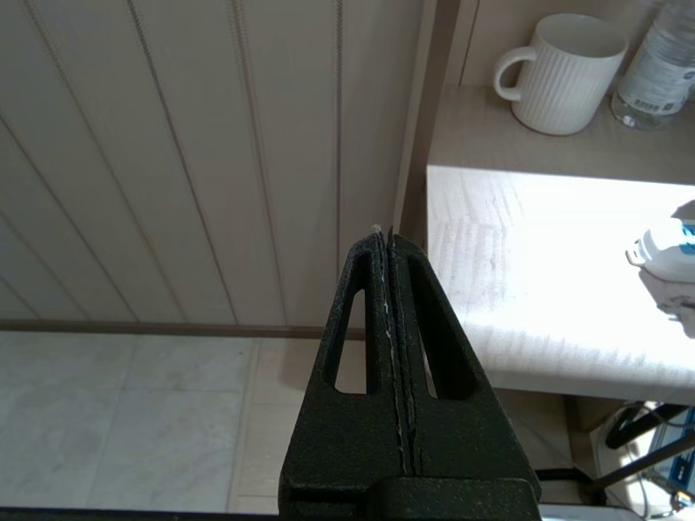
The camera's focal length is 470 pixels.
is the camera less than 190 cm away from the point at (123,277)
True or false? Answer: true
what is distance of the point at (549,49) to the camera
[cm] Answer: 49.2 cm or so.
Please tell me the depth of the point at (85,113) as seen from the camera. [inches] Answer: 27.9 in, roughly.
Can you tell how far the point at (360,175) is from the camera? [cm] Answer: Approximately 77.0 cm.
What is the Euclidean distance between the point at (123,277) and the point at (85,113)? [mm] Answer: About 465 mm apart.
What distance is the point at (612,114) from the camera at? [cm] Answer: 57.0 cm.
